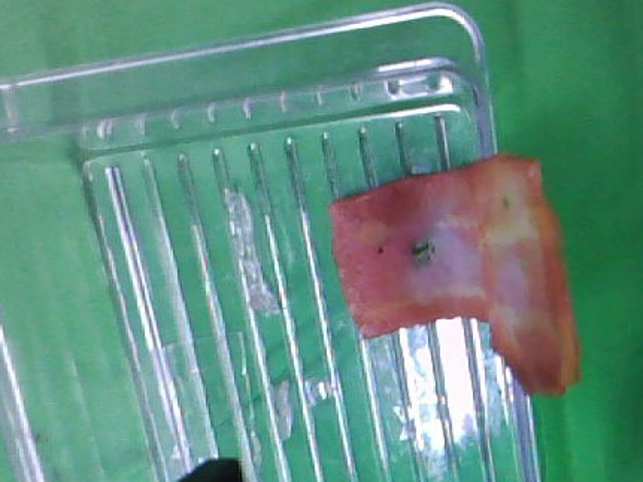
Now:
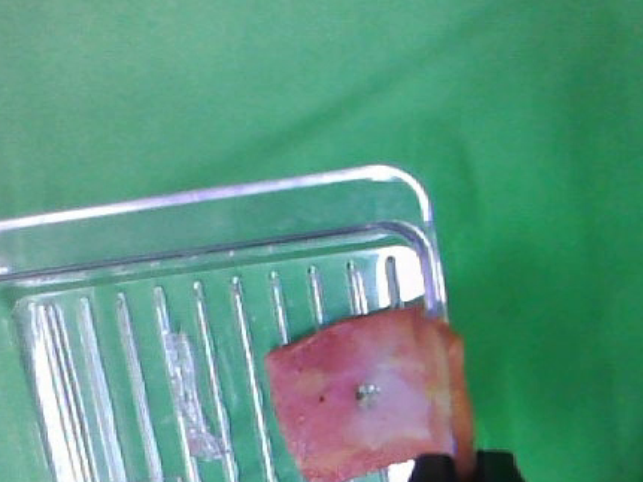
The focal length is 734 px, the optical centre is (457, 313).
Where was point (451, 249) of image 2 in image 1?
[497, 105]
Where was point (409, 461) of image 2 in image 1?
[456, 318]
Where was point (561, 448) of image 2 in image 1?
[598, 303]
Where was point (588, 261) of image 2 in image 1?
[628, 119]
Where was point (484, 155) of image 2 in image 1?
[528, 13]
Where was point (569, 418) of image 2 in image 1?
[606, 274]
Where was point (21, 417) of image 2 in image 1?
[92, 275]
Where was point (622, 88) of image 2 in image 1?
out of view
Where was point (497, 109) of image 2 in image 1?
out of view
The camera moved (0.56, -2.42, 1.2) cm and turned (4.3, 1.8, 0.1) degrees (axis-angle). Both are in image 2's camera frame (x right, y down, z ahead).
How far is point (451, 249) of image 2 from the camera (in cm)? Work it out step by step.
In image 1: (497, 105)
Lens distortion: small
With the camera's turn undone = (497, 105) rotated by (-4.3, -1.8, -0.1) degrees = (473, 164)
Disparity in y = 164 − 249 = -85 px
Pixels from centre = 164 − 313 = -149 px
Depth = (focal length × move down − pixels from centre × move ahead) ÷ disparity = (734 × (-2.42) − (-149) × 1.2) ÷ (-85) = (-1776.28 − (-178.8)) ÷ (-85) = -1597.48 ÷ (-85) = 18.8 cm
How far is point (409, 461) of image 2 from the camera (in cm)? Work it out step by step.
In image 1: (456, 318)
Lens distortion: small
With the camera's turn undone = (456, 318) rotated by (-4.3, -1.8, -0.1) degrees = (433, 373)
Disparity in y = 373 − 461 = -88 px
Pixels from centre = 373 − 313 = 60 px
Depth = (focal length × move down − pixels from centre × move ahead) ÷ disparity = (734 × (-2.42) − 60 × 1.2) ÷ (-88) = (-1776.28 − 72) ÷ (-88) = -1848.28 ÷ (-88) = 21.0 cm
